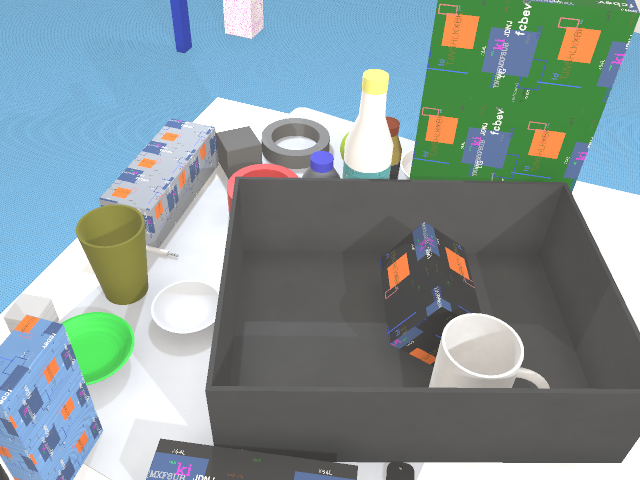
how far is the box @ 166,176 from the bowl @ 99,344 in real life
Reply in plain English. That's roughly 9 inches.
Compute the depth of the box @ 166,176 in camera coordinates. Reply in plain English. The camera is 33 inches from the box @ 166,176.
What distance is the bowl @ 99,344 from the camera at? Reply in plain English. About 28 inches.
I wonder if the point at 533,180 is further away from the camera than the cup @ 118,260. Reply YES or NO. YES.
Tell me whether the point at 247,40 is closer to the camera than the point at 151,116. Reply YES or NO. NO.
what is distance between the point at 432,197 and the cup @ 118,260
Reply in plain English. Just about 15 inches.
